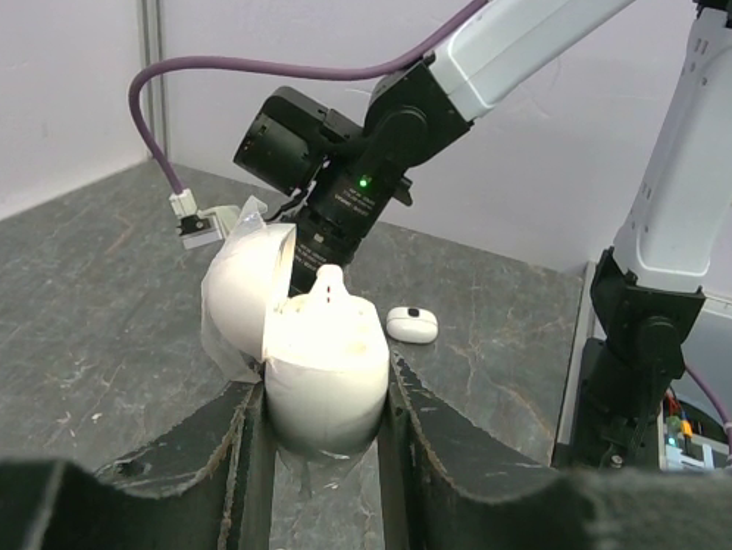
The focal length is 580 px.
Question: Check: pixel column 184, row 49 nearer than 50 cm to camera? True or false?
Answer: False.

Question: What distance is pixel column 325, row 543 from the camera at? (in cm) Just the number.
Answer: 39.0

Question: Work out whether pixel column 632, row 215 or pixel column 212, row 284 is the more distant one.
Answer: pixel column 632, row 215

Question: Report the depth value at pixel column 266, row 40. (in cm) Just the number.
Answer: 84.7

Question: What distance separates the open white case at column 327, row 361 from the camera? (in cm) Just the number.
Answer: 10.2

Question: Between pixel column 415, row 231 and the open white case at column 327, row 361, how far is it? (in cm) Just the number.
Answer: 74.2

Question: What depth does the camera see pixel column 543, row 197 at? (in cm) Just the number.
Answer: 79.6

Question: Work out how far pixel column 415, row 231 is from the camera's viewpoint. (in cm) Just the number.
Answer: 83.6

